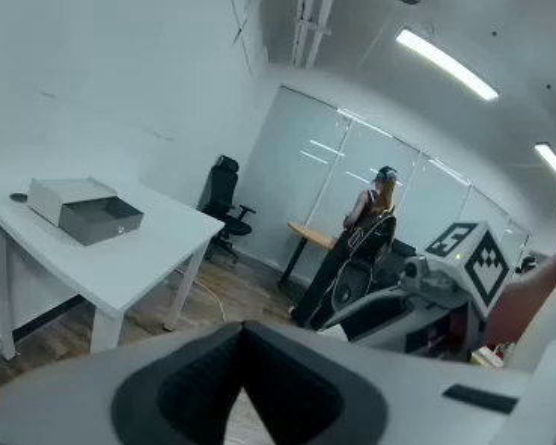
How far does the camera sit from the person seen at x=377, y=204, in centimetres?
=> 211.3 cm
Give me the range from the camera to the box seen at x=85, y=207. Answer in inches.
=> 18.7 in
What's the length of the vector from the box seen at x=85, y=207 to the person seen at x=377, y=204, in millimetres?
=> 2192 mm
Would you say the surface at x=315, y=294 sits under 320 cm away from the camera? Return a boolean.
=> True
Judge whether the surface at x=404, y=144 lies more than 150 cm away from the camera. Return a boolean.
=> True
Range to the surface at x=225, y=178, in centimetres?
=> 265.3 cm
